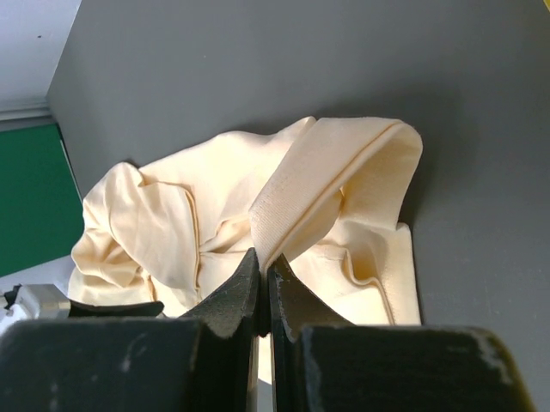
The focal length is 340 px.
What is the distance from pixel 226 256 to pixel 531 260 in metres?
0.25

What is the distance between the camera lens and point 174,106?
33.8cm

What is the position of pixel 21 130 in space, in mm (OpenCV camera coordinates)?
(-520, -160, 682)

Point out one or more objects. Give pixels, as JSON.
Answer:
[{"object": "lifted hem band", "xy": [326, 184]}]

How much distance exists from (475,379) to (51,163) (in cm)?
86.0

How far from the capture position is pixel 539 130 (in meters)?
0.13

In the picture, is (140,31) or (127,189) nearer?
(140,31)

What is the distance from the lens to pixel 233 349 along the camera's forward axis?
42mm

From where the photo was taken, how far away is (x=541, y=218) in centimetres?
14.2

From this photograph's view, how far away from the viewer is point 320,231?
0.17m

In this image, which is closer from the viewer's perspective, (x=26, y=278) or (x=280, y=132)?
(x=280, y=132)

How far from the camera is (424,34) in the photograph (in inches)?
6.05

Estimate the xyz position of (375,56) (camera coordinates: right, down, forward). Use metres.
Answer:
(0.052, -0.079, 0.174)

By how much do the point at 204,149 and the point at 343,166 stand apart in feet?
0.64

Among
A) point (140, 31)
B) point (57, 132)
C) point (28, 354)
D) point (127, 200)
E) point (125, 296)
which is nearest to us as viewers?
point (28, 354)

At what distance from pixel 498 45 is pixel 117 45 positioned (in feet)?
1.31

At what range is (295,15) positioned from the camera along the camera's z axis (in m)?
0.20

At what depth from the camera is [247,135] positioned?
260 millimetres
